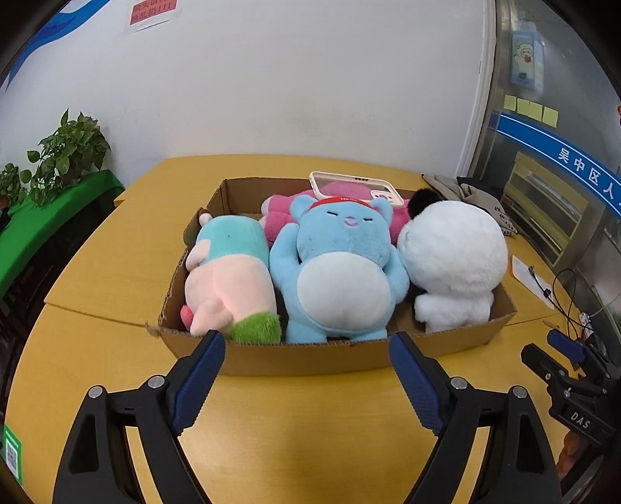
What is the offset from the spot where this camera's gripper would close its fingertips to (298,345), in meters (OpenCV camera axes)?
(-0.006, 0.030, 0.058)

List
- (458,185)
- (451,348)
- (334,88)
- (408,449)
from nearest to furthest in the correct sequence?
(408,449) < (451,348) < (334,88) < (458,185)

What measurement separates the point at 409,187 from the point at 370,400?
2.403 ft

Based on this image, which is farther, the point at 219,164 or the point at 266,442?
the point at 219,164

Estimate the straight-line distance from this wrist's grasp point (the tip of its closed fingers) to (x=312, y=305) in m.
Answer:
0.108

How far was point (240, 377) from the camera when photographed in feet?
0.793

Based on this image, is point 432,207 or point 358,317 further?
point 432,207

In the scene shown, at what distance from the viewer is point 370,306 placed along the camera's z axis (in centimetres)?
23.6

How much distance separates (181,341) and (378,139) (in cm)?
95.5

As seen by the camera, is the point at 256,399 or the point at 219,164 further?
the point at 219,164

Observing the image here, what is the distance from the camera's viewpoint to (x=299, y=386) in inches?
9.54

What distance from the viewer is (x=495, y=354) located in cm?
27.6

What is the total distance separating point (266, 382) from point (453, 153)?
114.2 centimetres

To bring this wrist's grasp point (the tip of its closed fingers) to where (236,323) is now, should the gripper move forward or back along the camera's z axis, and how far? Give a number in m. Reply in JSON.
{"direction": "forward", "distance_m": 0.076}

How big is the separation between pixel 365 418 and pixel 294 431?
7.8 centimetres

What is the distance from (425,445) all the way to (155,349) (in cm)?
34.3

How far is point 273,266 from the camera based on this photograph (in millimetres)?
281

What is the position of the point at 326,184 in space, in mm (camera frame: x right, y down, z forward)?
(32, -128, 355)

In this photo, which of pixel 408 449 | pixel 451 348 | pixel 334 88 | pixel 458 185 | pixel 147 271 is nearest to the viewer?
pixel 408 449

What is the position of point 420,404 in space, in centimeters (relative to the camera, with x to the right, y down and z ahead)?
(4.4, 5.2, 7.2)

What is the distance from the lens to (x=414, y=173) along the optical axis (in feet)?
2.980

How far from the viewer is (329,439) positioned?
197 mm

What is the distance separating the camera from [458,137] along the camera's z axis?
0.795 metres

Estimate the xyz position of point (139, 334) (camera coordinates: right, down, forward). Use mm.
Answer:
(-224, 91, 255)

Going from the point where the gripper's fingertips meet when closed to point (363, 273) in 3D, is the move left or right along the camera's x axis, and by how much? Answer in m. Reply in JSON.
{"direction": "right", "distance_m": 0.059}

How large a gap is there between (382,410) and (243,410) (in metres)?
0.152

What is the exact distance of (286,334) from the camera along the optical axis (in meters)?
0.255
